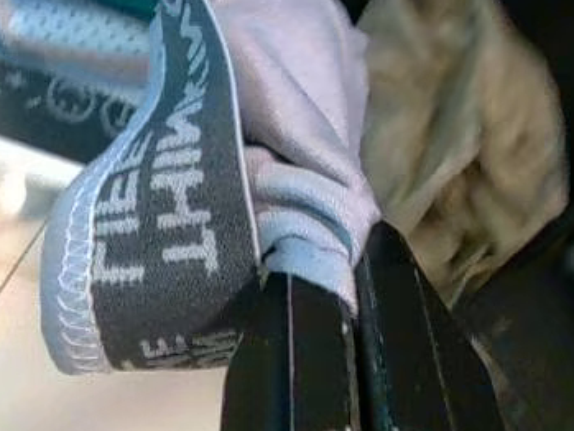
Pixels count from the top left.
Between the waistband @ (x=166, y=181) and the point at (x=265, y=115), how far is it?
2.1 cm

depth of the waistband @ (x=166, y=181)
10.1 cm

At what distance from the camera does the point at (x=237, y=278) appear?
9.4 cm

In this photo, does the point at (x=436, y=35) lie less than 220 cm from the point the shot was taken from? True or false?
true

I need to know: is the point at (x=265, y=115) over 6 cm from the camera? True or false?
true

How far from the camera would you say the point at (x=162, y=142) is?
10.4 cm

